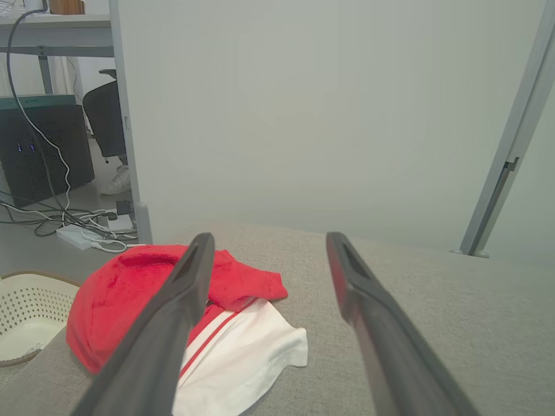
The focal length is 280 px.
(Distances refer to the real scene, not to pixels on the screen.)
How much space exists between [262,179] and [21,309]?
73.6cm

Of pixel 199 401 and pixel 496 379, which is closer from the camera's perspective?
pixel 199 401

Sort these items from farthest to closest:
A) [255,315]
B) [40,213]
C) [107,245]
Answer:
1. [40,213]
2. [107,245]
3. [255,315]

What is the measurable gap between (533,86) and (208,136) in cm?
78.4

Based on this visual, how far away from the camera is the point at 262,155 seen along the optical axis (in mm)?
786

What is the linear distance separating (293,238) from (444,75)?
0.511 meters

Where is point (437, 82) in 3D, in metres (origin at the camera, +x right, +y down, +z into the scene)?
(0.363, -0.284, 0.646)

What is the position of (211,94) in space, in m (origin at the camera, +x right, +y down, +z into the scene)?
(-0.174, -0.298, 0.753)

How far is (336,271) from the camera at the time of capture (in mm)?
91

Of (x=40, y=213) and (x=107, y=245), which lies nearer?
(x=107, y=245)

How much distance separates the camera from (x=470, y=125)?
0.662 m

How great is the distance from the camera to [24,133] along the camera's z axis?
1364mm

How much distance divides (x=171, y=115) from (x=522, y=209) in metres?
0.963

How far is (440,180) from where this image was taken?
0.719m

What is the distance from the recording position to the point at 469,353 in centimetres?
27.1

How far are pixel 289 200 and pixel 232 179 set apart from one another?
17.7cm

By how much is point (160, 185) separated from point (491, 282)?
0.852 m

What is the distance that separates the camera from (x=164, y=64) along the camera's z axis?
74.7 centimetres

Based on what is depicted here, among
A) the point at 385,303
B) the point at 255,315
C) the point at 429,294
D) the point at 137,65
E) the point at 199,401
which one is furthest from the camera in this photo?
the point at 137,65

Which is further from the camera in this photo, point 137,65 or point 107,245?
point 107,245

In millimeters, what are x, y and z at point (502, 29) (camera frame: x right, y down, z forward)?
(470, -374, 586)

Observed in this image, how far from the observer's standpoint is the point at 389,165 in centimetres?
73.0

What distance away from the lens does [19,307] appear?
0.709m
